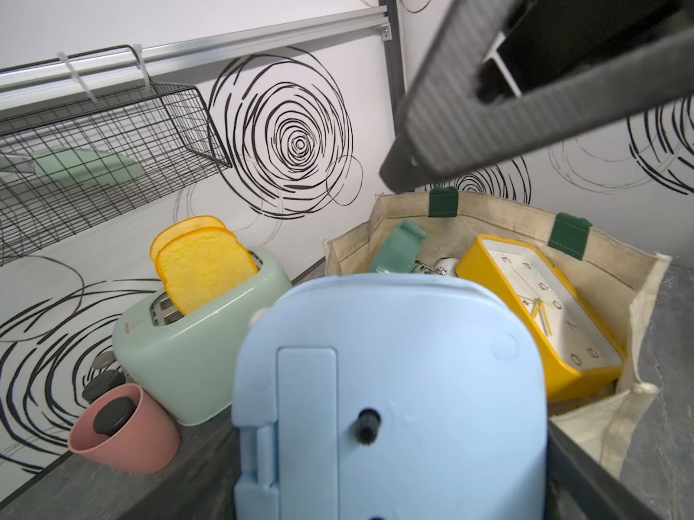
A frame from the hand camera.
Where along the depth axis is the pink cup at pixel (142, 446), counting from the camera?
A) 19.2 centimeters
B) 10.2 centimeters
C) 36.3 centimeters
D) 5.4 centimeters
C
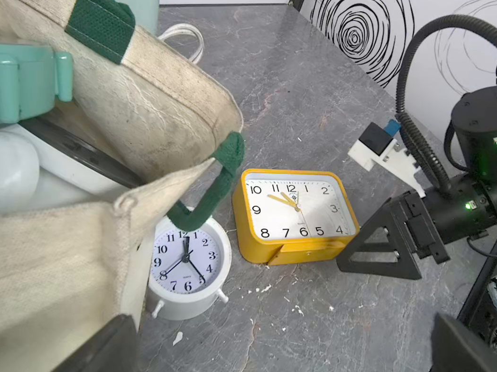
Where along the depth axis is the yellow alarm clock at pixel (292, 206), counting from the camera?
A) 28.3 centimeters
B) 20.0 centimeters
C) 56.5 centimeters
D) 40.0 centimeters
D
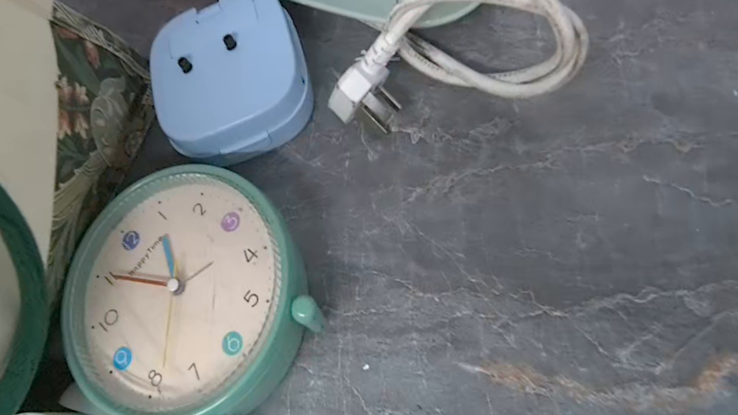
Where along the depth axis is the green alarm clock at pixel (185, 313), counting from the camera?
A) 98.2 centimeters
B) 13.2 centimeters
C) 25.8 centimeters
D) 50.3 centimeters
C
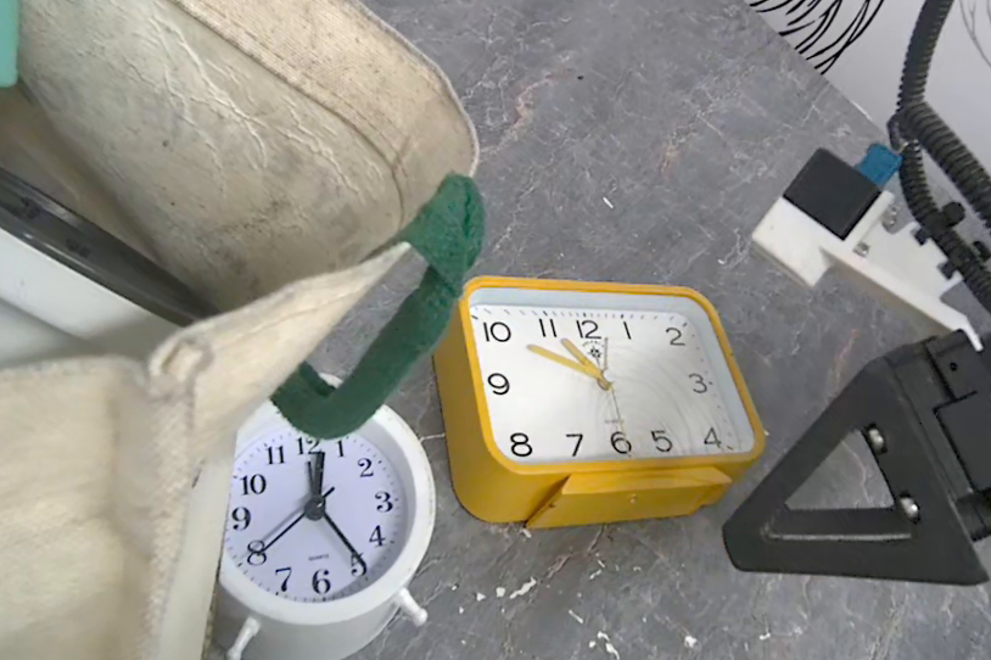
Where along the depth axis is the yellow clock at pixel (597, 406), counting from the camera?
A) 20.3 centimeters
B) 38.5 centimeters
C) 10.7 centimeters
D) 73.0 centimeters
B
